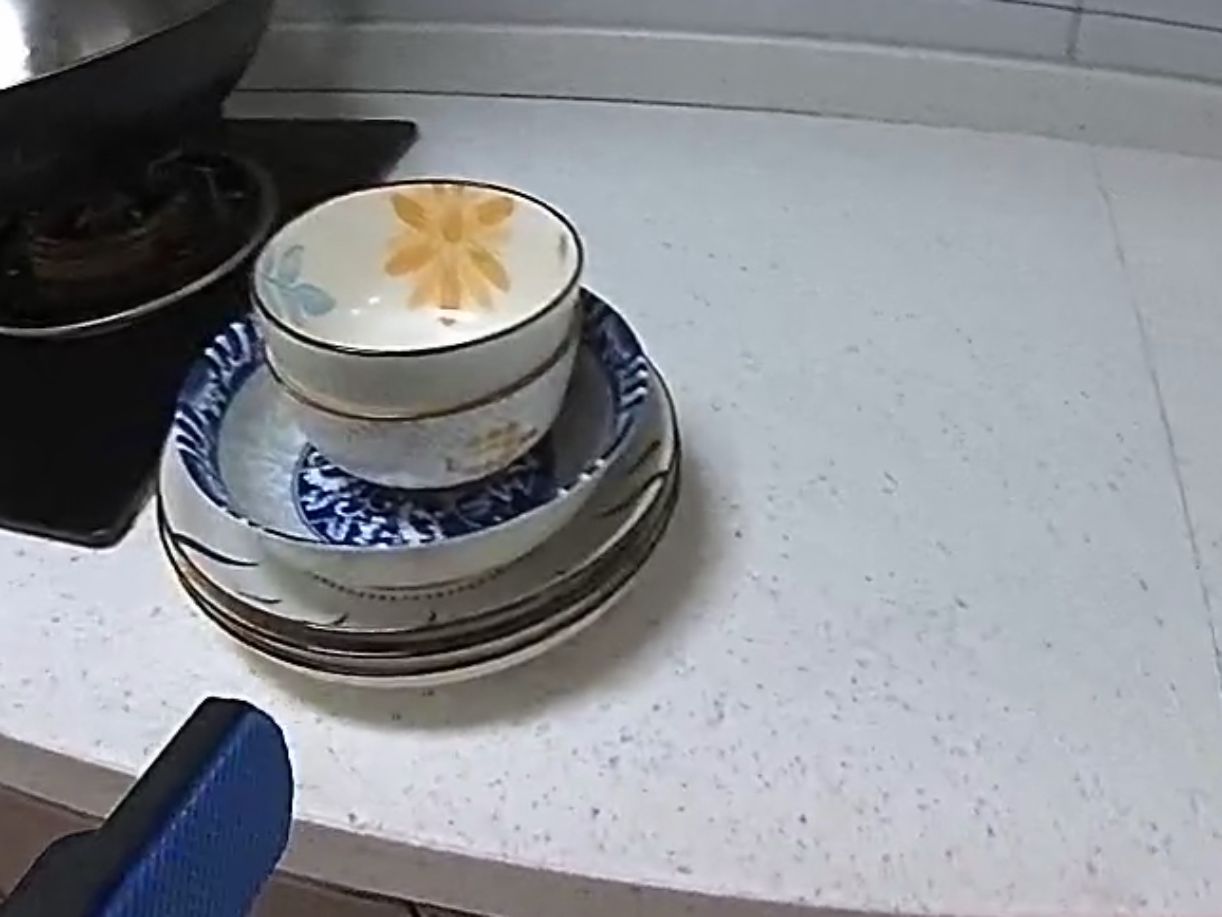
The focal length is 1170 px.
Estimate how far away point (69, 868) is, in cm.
7.5
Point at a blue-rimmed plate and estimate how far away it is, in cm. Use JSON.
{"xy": [238, 447], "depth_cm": 39.2}
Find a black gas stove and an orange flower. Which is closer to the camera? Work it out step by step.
Black gas stove: at (4, 371), depth ≈ 50.4 cm
Orange flower: at (448, 259), depth ≈ 43.9 cm
Compare the depths: 43.9 < 50.4
Closer to the camera: orange flower
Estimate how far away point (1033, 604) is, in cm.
42.6
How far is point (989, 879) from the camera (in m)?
0.330
